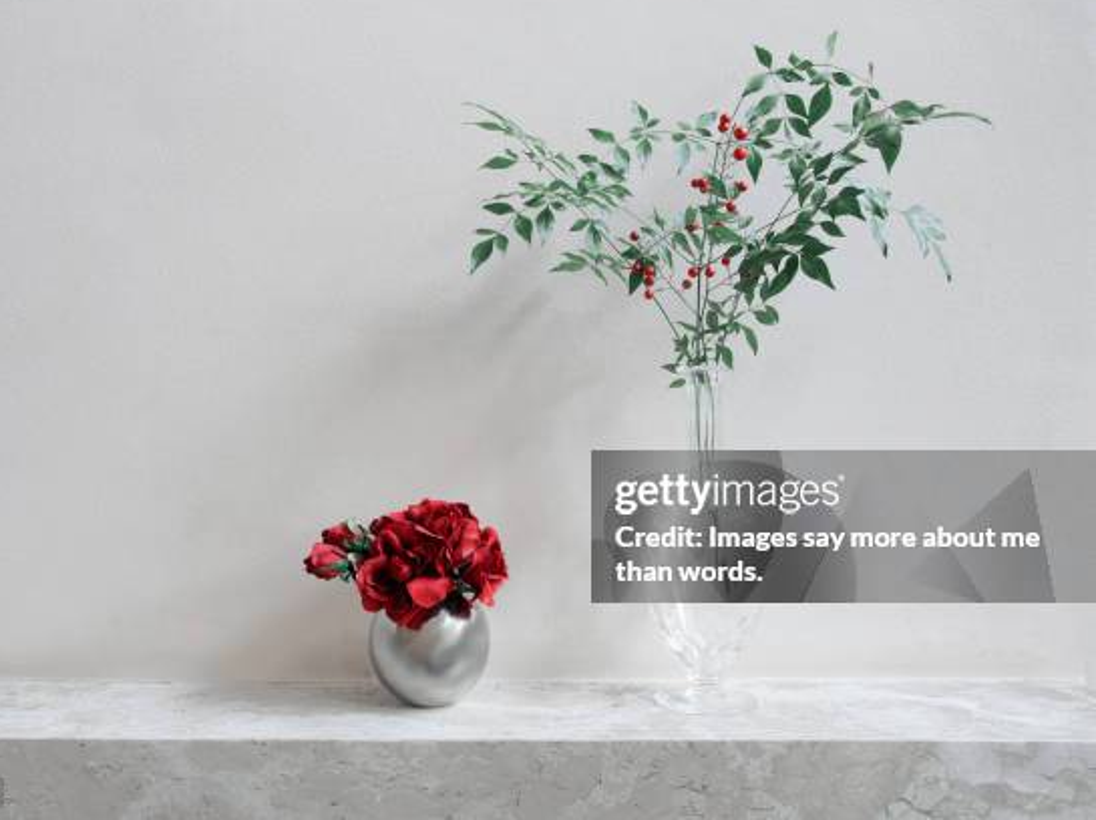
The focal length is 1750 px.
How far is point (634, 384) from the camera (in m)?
1.53
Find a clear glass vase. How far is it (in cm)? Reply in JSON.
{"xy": [692, 618], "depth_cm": 144.8}
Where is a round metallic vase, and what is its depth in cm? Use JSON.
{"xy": [429, 658], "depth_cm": 140.0}
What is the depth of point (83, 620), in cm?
151.3
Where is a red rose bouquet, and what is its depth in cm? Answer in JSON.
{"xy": [415, 561], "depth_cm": 140.1}
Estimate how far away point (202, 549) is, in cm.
151.7
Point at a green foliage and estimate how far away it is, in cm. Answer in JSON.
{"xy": [710, 218], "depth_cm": 142.3}
